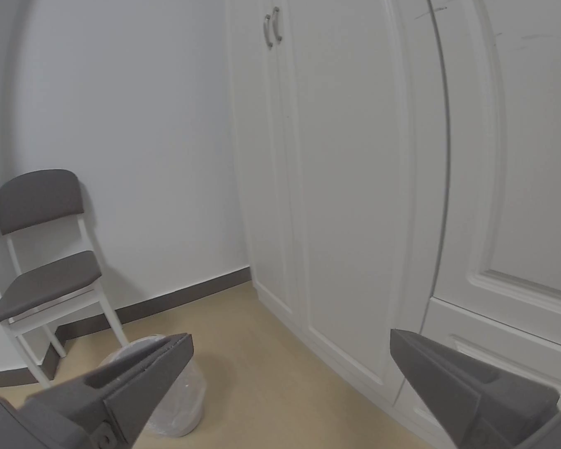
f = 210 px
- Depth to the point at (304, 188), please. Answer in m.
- ~0.526 m
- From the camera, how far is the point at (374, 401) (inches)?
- ~18.9 in
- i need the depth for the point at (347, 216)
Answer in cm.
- ~42.7 cm
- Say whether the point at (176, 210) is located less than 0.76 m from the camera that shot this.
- no
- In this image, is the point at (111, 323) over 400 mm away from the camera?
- yes
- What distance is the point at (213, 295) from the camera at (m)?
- ~1.153 m
